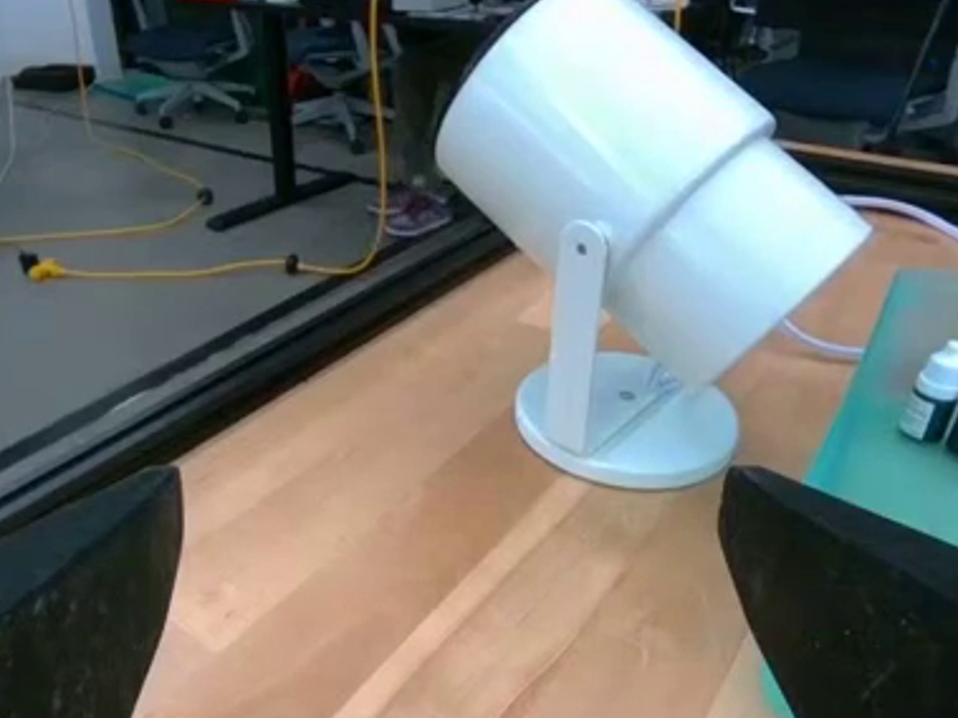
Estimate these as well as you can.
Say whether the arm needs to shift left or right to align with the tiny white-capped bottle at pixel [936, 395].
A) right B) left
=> A
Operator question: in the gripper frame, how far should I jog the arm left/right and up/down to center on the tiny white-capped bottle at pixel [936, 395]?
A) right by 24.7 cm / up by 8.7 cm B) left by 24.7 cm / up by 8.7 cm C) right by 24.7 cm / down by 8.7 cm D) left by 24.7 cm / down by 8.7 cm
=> C
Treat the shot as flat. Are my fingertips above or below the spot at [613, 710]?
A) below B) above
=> B
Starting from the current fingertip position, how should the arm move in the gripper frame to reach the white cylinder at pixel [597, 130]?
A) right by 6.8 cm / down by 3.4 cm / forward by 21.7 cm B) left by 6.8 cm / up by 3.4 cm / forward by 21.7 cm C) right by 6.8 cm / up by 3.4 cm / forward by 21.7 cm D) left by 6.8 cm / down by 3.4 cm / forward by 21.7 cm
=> C
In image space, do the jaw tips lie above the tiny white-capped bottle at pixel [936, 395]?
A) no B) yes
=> A
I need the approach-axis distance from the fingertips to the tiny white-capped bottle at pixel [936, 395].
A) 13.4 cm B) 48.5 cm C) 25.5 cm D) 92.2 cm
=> C
